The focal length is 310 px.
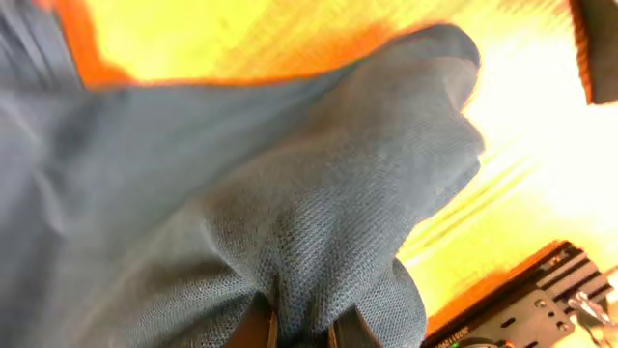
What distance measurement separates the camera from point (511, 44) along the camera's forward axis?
0.249 metres

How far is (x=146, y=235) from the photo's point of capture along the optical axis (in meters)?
0.284

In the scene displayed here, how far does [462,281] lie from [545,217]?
9.9cm

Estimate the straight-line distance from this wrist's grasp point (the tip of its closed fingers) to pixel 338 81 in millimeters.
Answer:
193

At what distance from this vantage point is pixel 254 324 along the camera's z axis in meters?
0.062

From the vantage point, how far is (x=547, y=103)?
262mm

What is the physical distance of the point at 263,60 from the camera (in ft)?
0.837

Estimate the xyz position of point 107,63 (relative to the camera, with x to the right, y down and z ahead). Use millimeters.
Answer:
(-165, -91, 258)

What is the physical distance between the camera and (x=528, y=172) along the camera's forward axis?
28.1 centimetres

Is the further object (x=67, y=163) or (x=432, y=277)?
(x=432, y=277)

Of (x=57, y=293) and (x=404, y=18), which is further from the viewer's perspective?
(x=57, y=293)

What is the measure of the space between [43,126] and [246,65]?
180 millimetres

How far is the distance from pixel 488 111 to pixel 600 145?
0.353 ft

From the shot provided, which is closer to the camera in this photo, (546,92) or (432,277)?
(546,92)

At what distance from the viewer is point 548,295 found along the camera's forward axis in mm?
304

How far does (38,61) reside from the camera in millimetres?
252

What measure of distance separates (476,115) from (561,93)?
2.78 inches

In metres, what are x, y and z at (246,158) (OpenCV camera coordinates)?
(-0.051, -0.013, 0.270)

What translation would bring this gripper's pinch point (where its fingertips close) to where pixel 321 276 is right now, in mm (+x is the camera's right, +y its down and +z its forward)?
(4, -9, -16)

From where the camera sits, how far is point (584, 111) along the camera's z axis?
0.866 feet

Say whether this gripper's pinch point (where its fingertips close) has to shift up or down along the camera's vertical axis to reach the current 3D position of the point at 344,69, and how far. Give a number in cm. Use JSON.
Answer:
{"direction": "up", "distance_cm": 11.9}

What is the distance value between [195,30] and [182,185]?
13.0 centimetres

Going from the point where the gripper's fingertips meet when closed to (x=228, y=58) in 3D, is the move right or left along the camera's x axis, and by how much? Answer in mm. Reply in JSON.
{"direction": "left", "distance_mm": 63}

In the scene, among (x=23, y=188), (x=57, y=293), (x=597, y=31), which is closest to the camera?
(x=597, y=31)

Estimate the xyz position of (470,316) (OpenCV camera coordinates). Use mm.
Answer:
(170, 148, 320)

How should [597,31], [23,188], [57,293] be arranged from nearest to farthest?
[597,31], [23,188], [57,293]

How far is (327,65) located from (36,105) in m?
0.245
